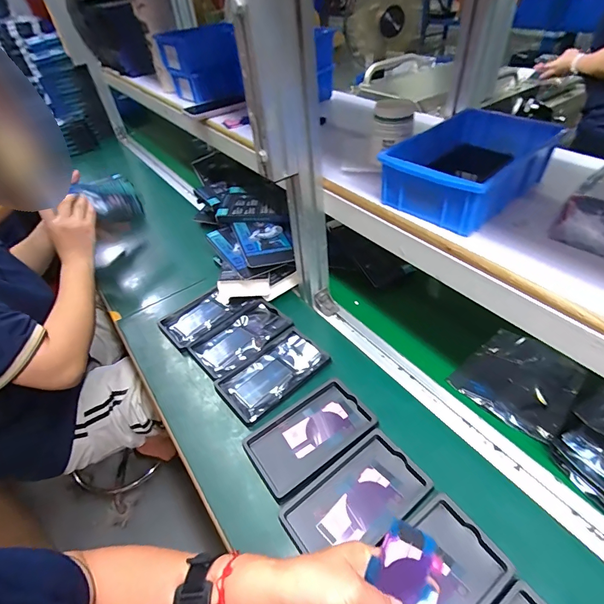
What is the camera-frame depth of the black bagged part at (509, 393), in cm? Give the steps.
Edges: (468, 357), (570, 414)
True span parallel to the image plane ≈ 16.5 cm
Span in the image = √((570 - 468)² + (414 - 357)²) = 117 px
Focal length ≈ 370 px
Depth = focal length × true span / span in the image = 370 × 16.5 / 117 = 52.2 cm
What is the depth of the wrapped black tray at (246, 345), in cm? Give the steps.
Edges: (201, 367), (281, 312)
True span parallel to the image plane ≈ 16.1 cm
Span in the image = √((281 - 201)² + (367 - 312)²) = 97 px
Depth = focal length × true span / span in the image = 370 × 16.1 / 97 = 61.4 cm
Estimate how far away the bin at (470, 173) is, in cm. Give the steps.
Edges: (393, 208), (561, 125)
True span parallel to the image plane ≈ 22.5 cm
Span in the image = √((561 - 393)² + (208 - 125)²) = 187 px
Depth = focal length × true span / span in the image = 370 × 22.5 / 187 = 44.5 cm
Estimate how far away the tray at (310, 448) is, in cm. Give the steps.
Edges: (259, 475), (361, 403)
True span parallel to the image plane ≈ 16.4 cm
Span in the image = √((361 - 259)² + (475 - 403)²) = 125 px
Depth = focal length × true span / span in the image = 370 × 16.4 / 125 = 48.5 cm
